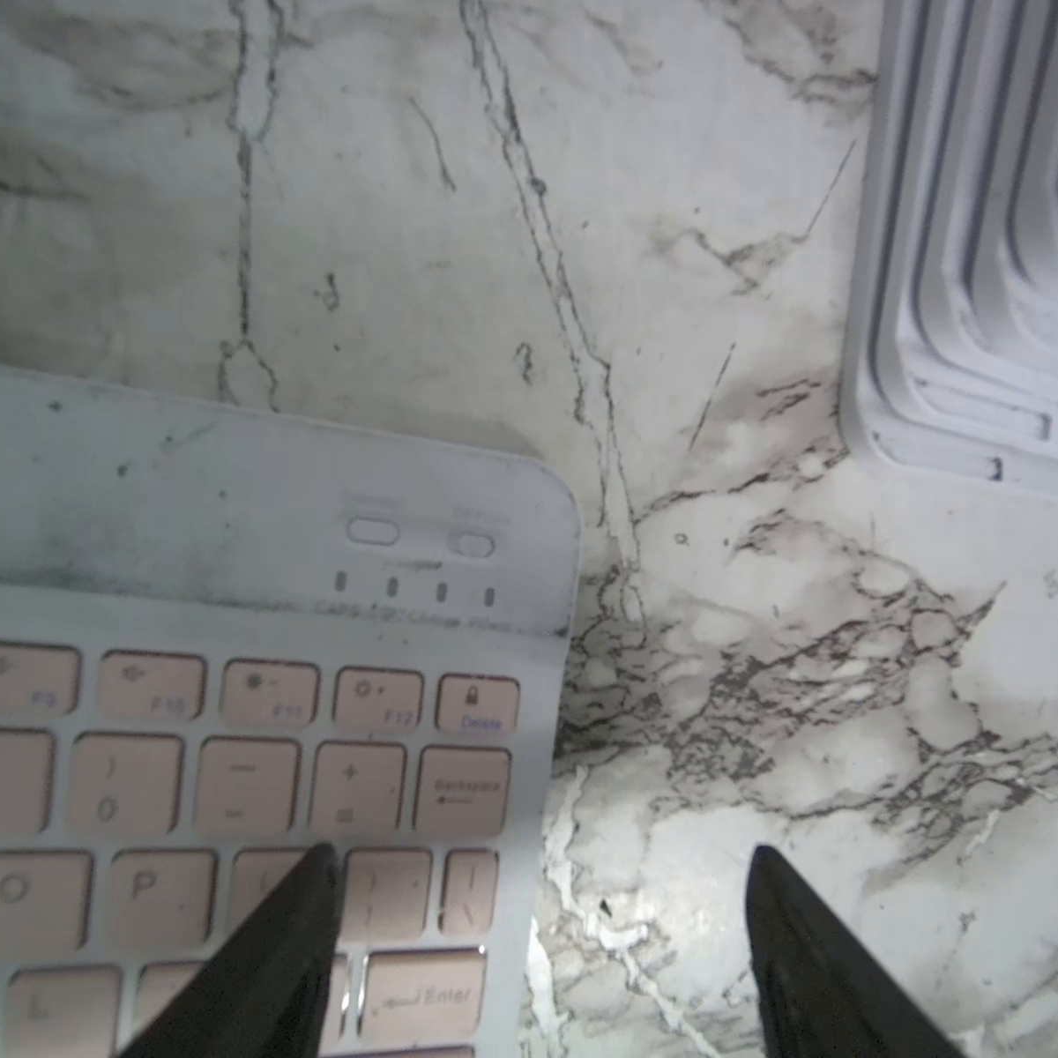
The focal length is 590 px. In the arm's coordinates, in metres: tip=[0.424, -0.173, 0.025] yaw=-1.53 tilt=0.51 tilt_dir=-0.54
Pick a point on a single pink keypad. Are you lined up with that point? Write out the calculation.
Single pink keypad: at (80, 733)
Spot straight below the gripper: (510, 836)
Offset right in the image ≈ -0.064 m
Offset up in the image ≈ 0.025 m
Image right, in the arm's axes = (cos(yaw), sin(yaw)) = (cos(-1.53), sin(-1.53)) = (0.041, -0.999)
Image up, in the arm's axes = (-sin(yaw), cos(yaw)) = (0.999, 0.041)
Move = offset right × image right + offset up × image up = -0.064 × (0.041, -0.999) + 0.025 × (0.999, 0.041) = (0.022, 0.065) m
Goal = tip + move = (0.424, -0.173) + (0.022, 0.065) = (0.446, -0.108) m
Distance to move = √(0.022² + 0.065²) = 0.069 m
Lined up (within 0.02 m)? 0.069 ≥ 0.02, so no
